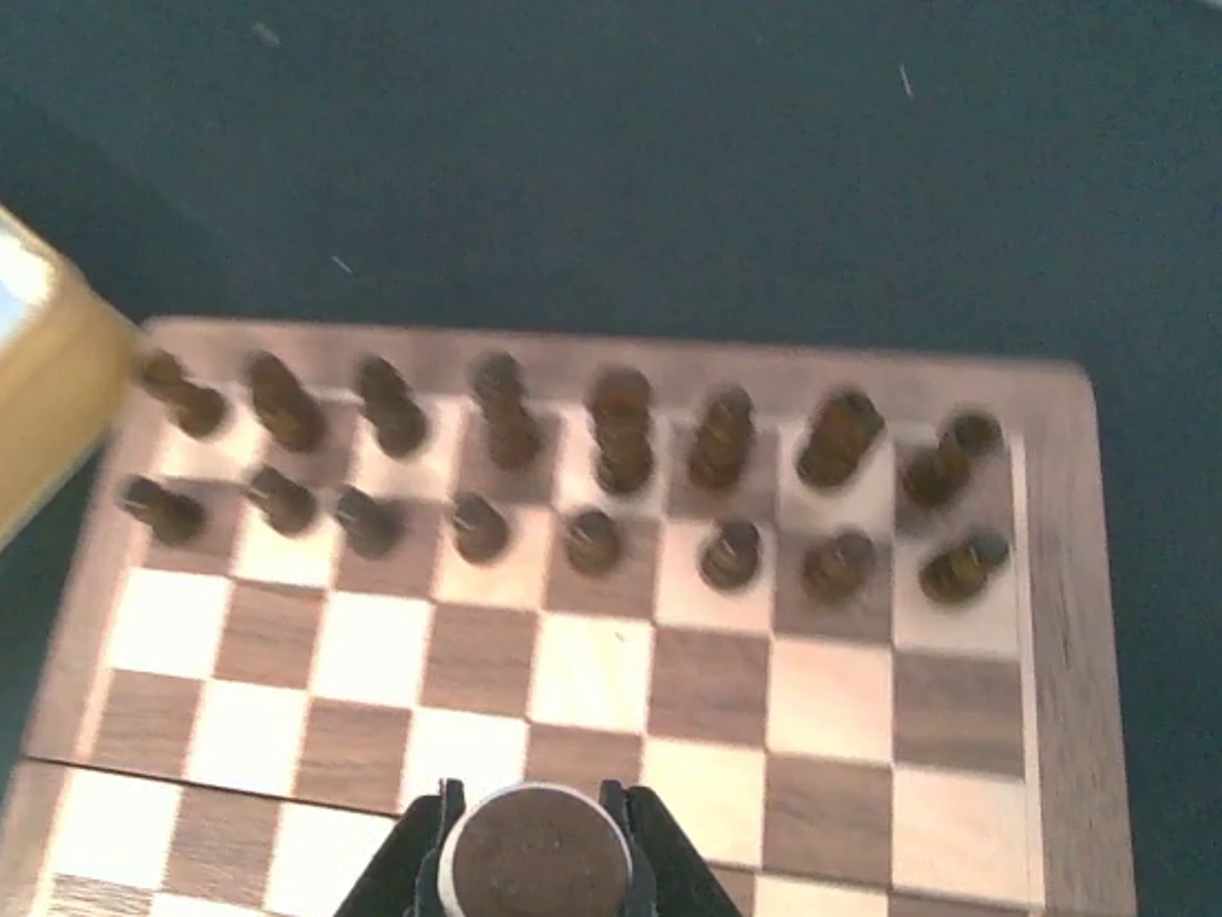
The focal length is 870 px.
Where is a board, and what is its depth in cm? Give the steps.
Location: (891, 767)
Edge pixels: (40, 688), (1116, 693)
Apparent size = sqrt((1116 - 40)^2 + (693 - 688)^2) = 1076 px
Physical size: about 28.9 cm
Depth = focal length * physical size / apparent size = 870 * 28.9 / 1076 = 23.4 cm
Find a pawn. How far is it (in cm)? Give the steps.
Location: (173, 513)
Edge pixels: (119, 495), (200, 530)
Apparent size = sqrt((200 - 119)^2 + (530 - 495)^2) = 88 px
Physical size: about 2.6 cm
Depth = focal length * physical size / apparent size = 870 * 2.6 / 88 = 25.7 cm
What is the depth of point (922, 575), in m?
0.23
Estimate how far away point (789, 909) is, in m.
0.21
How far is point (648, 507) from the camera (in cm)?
24.2
